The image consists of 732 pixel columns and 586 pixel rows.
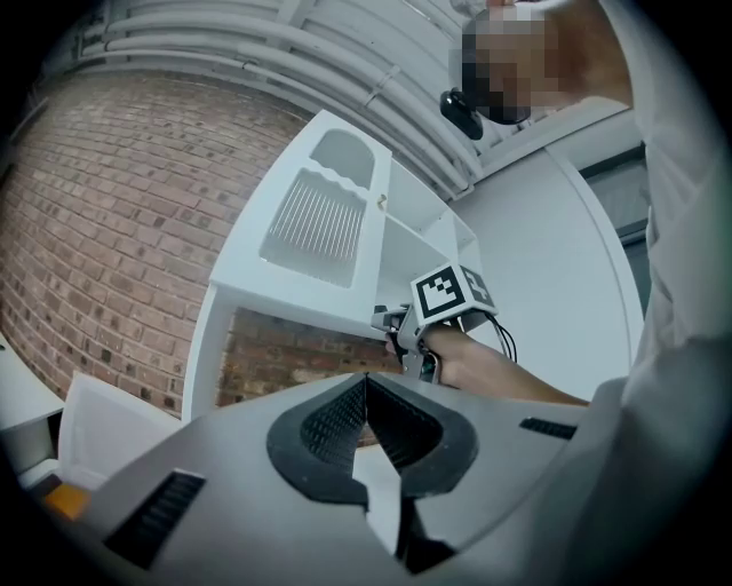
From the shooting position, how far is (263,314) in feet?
1.68

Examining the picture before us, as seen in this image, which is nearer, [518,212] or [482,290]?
[482,290]

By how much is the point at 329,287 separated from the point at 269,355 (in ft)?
1.22

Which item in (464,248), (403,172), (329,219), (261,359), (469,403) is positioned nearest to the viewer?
(469,403)

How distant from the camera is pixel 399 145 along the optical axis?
1.01 metres

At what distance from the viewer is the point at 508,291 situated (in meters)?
0.98

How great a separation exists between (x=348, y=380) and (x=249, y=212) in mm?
314

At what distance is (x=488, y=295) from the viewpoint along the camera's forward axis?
7.54 inches

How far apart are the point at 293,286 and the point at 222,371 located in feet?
1.36

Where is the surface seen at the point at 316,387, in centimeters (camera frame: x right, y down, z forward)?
(-2.7, 5.4, 8.7)

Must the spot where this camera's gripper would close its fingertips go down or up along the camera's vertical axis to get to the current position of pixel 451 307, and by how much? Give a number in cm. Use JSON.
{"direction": "up", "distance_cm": 3.5}

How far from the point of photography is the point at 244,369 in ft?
1.46

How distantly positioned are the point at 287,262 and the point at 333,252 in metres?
0.10

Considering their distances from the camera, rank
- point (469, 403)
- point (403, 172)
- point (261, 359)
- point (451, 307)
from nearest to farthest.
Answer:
point (469, 403), point (451, 307), point (261, 359), point (403, 172)

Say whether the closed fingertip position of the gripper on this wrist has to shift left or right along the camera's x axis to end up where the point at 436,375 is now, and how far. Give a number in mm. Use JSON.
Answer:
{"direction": "right", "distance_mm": 79}

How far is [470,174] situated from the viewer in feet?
3.71

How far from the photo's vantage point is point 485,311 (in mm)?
173

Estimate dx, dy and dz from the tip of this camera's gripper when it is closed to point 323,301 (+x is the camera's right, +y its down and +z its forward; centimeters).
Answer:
(-8.2, -3.4, 19.1)

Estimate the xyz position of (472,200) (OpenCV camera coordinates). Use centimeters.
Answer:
(100.9, -84.2, 136.2)

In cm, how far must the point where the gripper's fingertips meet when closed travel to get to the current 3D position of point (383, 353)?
68.7

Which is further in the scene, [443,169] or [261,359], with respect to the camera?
[443,169]

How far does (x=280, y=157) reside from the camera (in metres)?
0.30

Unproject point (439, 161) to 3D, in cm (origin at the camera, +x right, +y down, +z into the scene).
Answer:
(55.0, -94.9, 104.5)

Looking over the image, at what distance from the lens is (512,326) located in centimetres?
89.9

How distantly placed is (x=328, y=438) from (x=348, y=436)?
0.02 m

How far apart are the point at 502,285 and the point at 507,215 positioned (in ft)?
1.89

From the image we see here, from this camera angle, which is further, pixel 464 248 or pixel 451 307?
pixel 464 248
